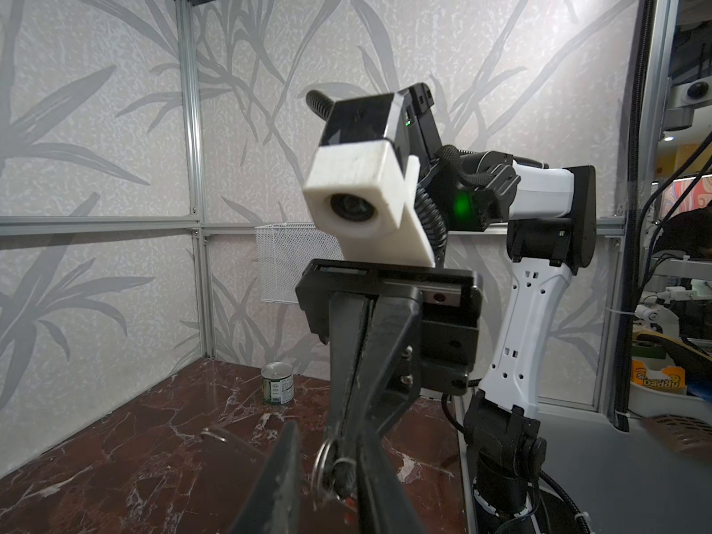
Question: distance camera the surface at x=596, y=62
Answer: 622 mm

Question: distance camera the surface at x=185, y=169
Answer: 832 mm

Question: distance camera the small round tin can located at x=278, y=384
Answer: 649 mm

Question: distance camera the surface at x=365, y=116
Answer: 111 mm

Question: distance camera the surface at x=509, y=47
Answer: 651 mm

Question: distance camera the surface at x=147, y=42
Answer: 704 mm

